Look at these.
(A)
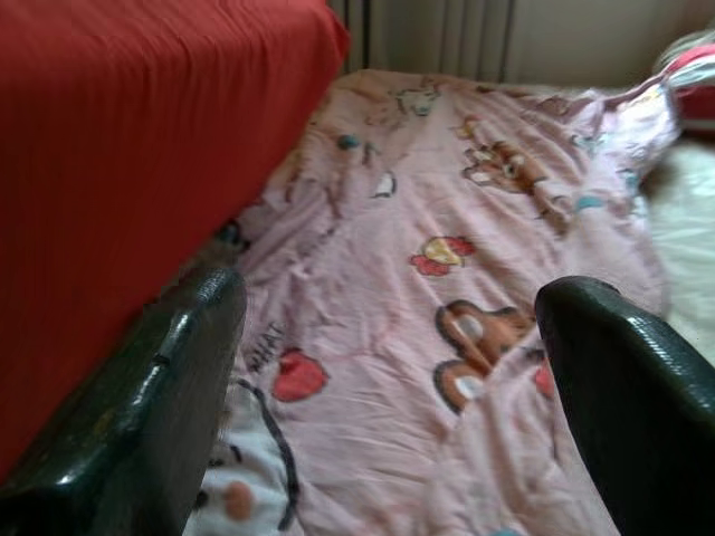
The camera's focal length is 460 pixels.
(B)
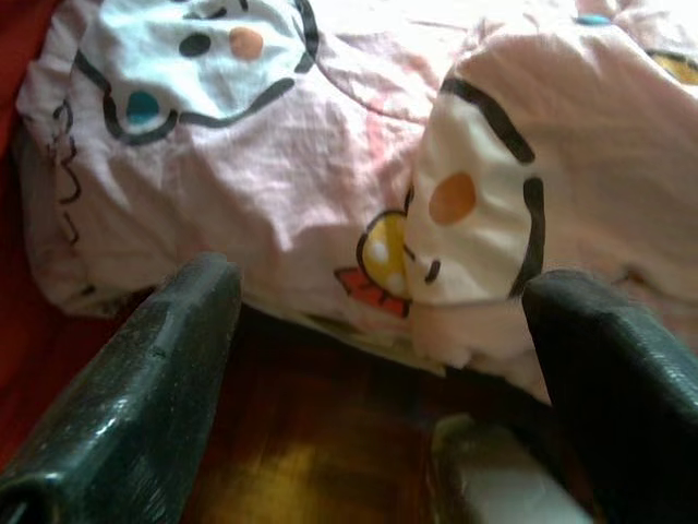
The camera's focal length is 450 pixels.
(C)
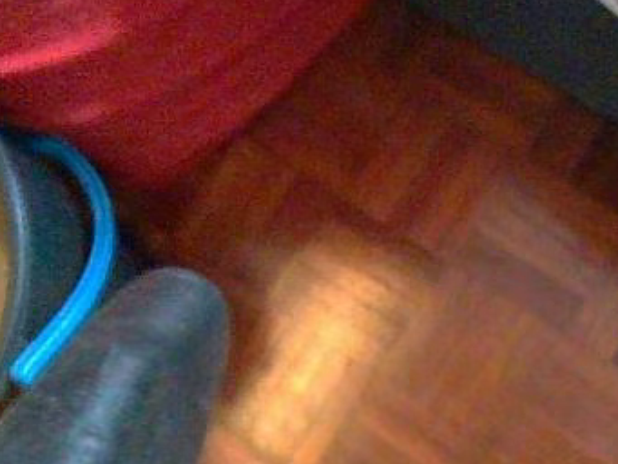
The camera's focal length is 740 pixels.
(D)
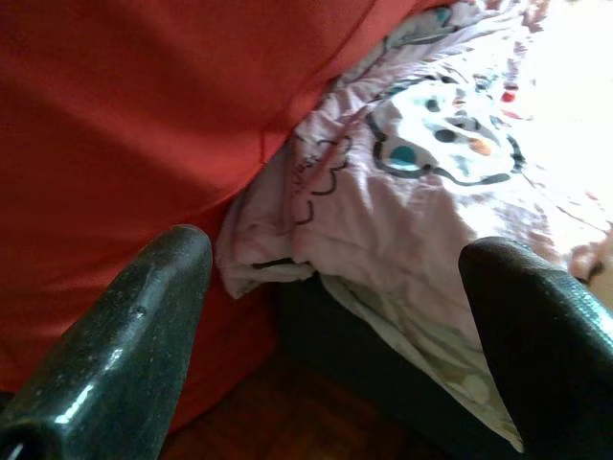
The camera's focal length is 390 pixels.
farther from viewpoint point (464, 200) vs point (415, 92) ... point (415, 92)
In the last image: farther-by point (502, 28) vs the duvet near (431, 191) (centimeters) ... 29
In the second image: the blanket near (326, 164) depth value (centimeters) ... 28
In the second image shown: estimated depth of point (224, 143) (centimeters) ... 28
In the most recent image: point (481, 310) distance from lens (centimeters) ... 9
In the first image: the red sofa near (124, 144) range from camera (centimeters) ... 22
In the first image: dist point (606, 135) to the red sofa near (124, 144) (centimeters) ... 95
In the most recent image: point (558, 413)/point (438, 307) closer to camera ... point (558, 413)
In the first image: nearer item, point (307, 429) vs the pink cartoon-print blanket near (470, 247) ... point (307, 429)
